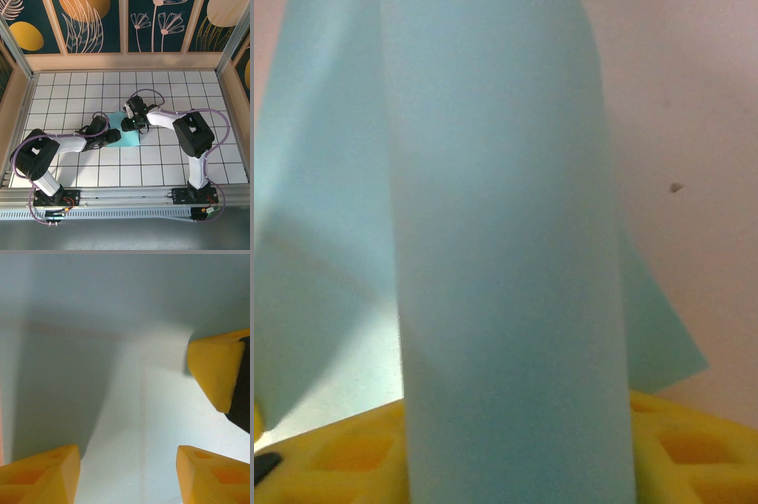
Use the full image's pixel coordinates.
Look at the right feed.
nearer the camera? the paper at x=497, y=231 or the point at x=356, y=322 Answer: The paper at x=497, y=231
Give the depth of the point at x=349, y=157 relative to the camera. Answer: 11.4cm
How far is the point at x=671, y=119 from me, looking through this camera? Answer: 8.5cm
